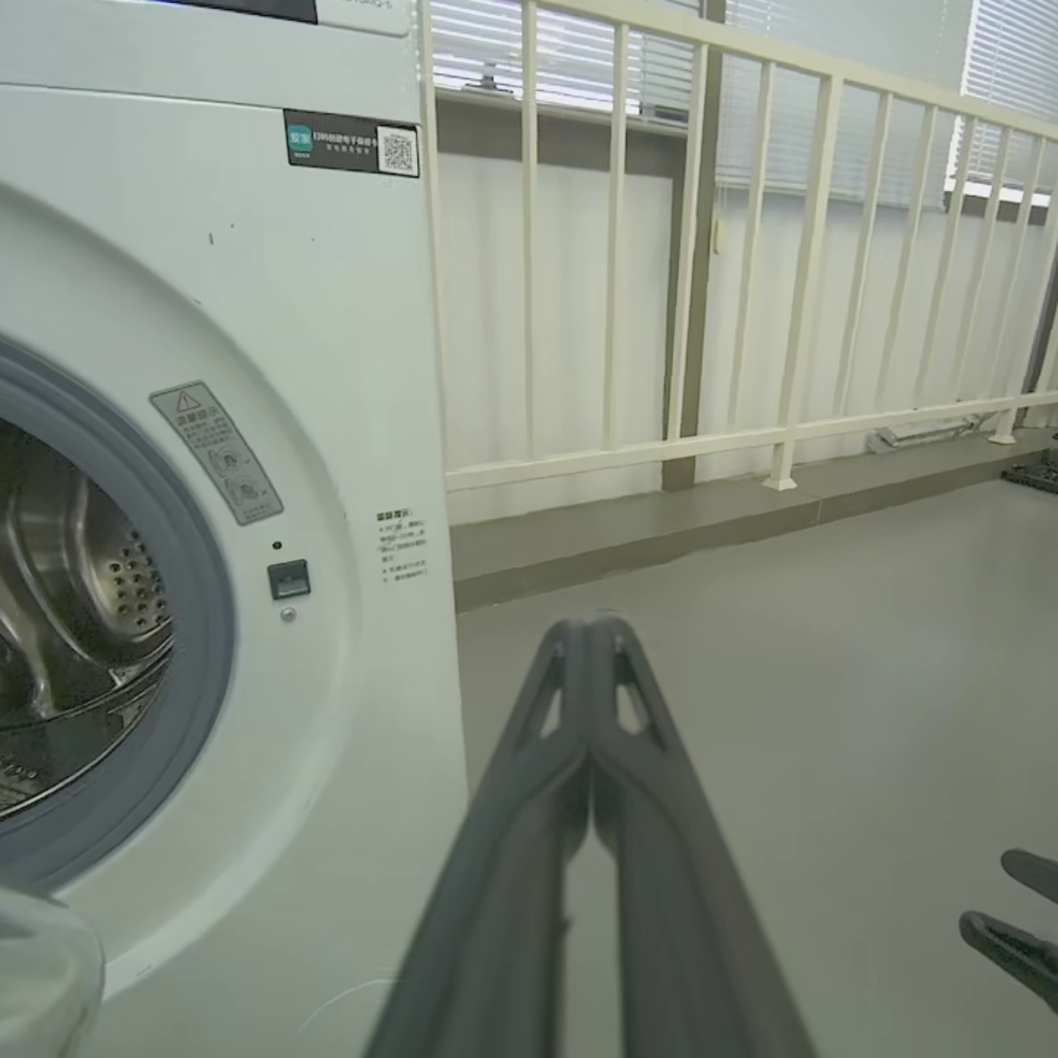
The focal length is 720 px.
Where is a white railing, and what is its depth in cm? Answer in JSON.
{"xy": [973, 350], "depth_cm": 206.7}
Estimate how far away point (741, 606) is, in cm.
134.6
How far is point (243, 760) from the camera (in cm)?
42.3
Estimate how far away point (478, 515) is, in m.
1.537
